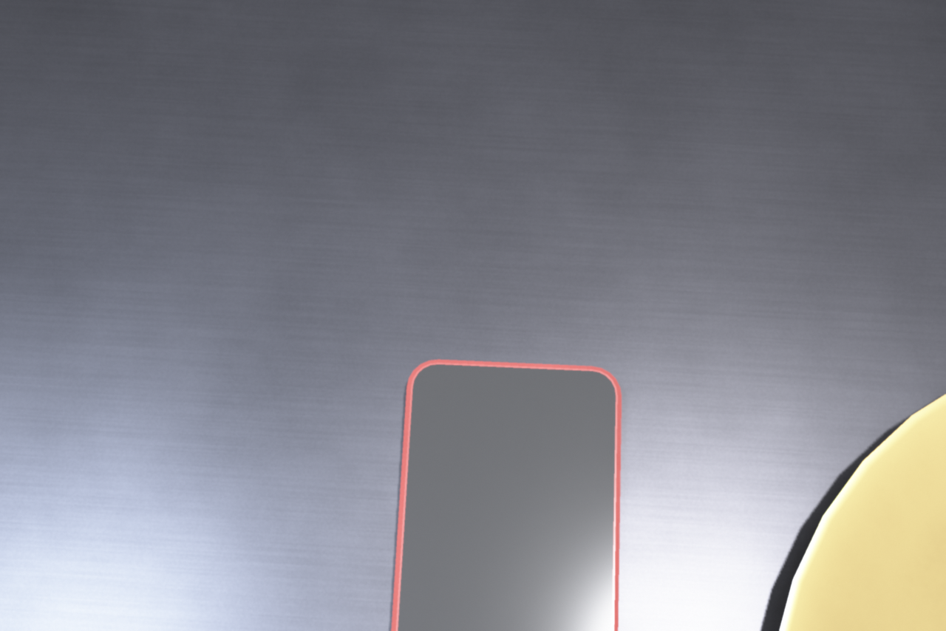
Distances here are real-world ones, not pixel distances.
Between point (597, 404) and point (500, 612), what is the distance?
0.236 ft

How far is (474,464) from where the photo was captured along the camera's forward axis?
42.4cm

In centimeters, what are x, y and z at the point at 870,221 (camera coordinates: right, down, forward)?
(13.5, -3.2, 45.7)

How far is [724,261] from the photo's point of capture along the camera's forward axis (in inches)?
17.82

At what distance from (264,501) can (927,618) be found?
0.208 m

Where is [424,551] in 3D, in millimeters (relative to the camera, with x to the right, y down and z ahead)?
(-15, 73, 416)

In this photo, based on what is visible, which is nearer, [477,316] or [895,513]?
[895,513]

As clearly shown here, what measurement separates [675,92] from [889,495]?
156 millimetres

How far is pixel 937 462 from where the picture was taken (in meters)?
0.416

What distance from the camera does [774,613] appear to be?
418 mm

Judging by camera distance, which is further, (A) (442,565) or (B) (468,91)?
(B) (468,91)

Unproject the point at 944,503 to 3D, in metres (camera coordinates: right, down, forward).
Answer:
(0.145, 0.058, 0.415)

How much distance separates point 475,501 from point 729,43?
0.613 ft

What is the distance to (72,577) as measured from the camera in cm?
42.3

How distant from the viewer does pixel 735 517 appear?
42.7 cm

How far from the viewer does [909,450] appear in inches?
16.32

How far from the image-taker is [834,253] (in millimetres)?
453

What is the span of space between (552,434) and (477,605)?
58mm

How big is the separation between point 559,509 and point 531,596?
0.092ft

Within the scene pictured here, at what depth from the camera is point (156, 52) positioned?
1.566ft
